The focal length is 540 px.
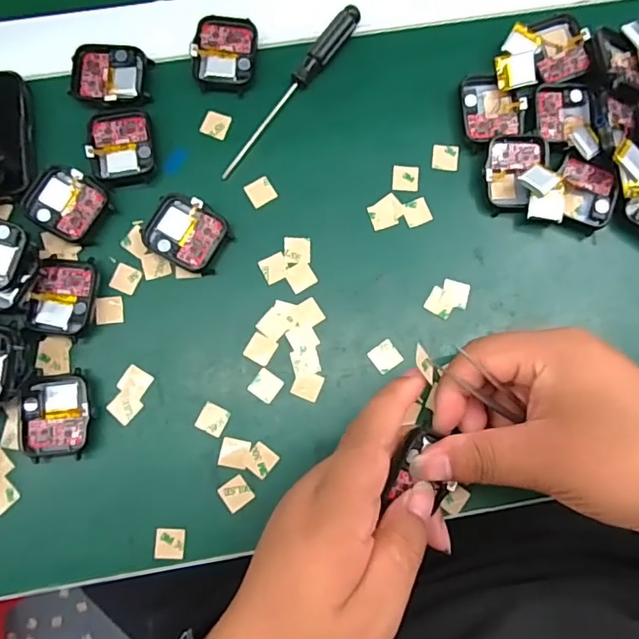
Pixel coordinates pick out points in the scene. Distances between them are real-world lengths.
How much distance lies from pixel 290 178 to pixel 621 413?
0.717 feet

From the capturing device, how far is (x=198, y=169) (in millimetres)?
327

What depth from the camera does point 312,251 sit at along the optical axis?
32.0cm

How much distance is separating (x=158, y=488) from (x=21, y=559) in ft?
0.266

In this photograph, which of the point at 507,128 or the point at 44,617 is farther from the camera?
the point at 44,617

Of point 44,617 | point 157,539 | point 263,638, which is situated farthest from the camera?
point 44,617

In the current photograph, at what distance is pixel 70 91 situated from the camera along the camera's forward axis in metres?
0.328

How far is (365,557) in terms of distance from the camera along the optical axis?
0.729ft

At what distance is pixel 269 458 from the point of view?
0.987ft

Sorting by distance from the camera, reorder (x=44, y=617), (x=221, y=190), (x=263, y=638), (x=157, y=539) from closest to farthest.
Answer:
(x=263, y=638)
(x=157, y=539)
(x=221, y=190)
(x=44, y=617)

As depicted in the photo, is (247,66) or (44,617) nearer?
(247,66)

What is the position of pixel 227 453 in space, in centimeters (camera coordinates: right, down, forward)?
(-5.1, 7.4, 30.0)

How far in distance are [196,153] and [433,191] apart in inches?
5.73

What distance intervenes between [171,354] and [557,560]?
24.9 centimetres

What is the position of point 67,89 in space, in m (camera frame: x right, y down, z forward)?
(-0.152, -0.139, 0.331)

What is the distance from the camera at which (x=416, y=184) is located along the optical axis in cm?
32.6

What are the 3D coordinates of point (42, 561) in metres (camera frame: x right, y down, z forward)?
(-0.149, 0.131, 0.294)

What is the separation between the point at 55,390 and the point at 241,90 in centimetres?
20.8

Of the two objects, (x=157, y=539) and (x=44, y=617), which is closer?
(x=157, y=539)

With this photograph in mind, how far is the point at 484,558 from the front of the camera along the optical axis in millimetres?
314

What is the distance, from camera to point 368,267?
12.55 inches

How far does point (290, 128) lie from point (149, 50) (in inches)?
3.84

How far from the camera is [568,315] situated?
12.27 inches
